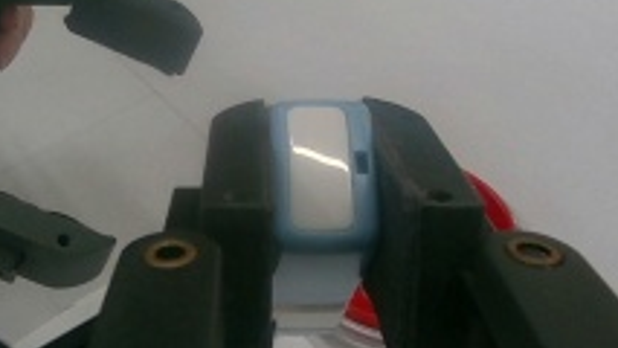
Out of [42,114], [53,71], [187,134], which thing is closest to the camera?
[187,134]

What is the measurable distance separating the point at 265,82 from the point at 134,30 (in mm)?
132

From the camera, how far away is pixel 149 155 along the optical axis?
0.942 feet

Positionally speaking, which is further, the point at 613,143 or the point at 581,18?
the point at 581,18

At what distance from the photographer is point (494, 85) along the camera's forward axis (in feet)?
0.983

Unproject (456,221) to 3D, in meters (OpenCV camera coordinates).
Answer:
(0.017, 0.005, 0.074)

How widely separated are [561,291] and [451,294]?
0.014 meters

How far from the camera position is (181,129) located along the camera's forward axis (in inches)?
11.70

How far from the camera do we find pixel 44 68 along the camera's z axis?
34.4 centimetres

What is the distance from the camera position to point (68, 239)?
0.140m

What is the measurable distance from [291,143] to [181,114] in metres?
0.225

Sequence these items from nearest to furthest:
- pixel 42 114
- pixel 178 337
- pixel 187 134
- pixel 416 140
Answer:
pixel 178 337 < pixel 416 140 < pixel 187 134 < pixel 42 114

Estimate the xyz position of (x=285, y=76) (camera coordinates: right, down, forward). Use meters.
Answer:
(-0.012, -0.050, 0.319)

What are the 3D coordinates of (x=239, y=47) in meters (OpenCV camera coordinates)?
(-0.039, -0.070, 0.340)

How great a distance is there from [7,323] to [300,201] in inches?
7.42

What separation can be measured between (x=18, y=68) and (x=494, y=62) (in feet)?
0.850

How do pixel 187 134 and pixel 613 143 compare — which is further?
pixel 187 134

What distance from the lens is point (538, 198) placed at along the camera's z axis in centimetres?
25.1

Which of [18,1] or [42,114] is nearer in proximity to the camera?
[18,1]

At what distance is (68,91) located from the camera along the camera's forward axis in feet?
1.074

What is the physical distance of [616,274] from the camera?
226 millimetres

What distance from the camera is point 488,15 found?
1.116 feet
